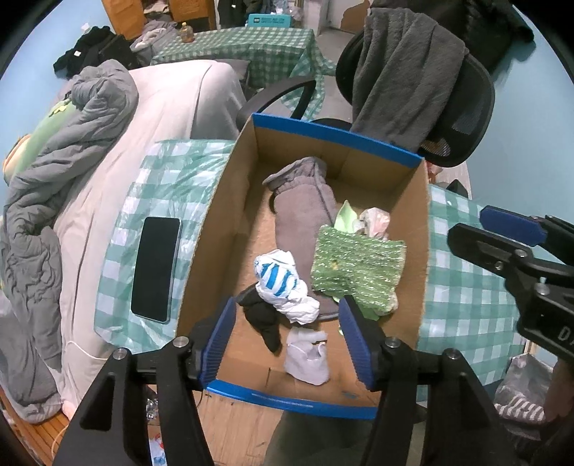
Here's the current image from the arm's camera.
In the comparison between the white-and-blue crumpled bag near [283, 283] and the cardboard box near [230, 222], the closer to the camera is the white-and-blue crumpled bag.
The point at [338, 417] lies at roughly 15.5 centimeters from the camera.
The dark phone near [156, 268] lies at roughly 29.4 centimeters from the camera.
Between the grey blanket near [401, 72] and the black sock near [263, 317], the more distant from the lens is the grey blanket.
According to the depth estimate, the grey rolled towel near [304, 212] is 26.5 centimeters from the camera.
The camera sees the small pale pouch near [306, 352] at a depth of 23.9 centimeters.
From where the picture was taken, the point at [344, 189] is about 33.2 centimeters away.
